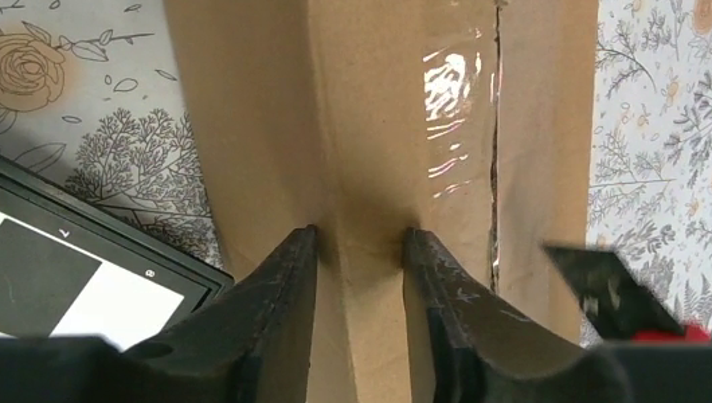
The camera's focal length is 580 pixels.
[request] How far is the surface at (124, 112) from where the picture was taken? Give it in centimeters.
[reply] 21.6 cm
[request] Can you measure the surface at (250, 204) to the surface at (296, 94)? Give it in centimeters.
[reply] 7.0 cm
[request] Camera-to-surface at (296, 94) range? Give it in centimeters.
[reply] 12.9 cm
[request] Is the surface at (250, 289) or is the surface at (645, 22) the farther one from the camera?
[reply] The surface at (645, 22)
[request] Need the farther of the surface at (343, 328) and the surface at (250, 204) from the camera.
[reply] The surface at (250, 204)
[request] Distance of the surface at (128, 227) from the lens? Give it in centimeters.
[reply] 21.0 cm
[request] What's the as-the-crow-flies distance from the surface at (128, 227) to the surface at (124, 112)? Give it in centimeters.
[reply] 4.3 cm
